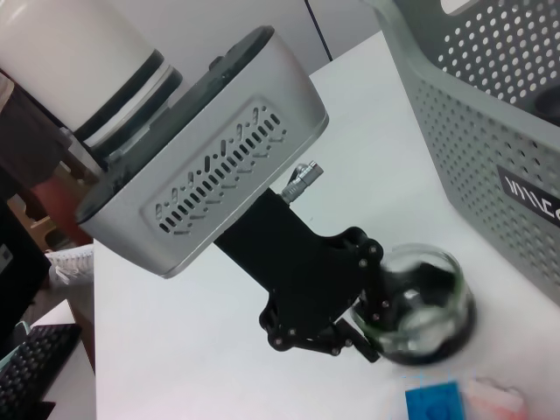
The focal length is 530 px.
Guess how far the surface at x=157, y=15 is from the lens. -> approximately 78.2 centimeters
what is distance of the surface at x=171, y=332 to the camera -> approximately 48.8 centimeters
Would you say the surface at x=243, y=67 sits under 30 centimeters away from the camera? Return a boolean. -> true
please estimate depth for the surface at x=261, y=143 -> approximately 20.0 centimeters
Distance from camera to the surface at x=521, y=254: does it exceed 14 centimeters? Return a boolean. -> true
